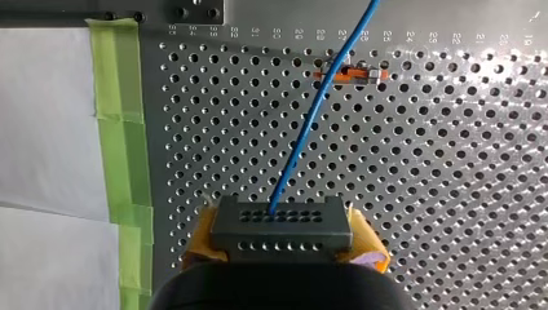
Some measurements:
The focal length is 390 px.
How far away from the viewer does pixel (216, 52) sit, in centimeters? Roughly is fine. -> It's 37 cm away.
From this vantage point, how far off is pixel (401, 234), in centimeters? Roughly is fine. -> That's 41 cm.
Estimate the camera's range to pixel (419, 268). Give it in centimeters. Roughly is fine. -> About 41 cm from the camera.
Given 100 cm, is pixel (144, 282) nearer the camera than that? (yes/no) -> Yes
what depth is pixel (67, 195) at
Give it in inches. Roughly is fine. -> 17 in or so.
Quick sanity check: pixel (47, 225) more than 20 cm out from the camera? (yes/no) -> Yes
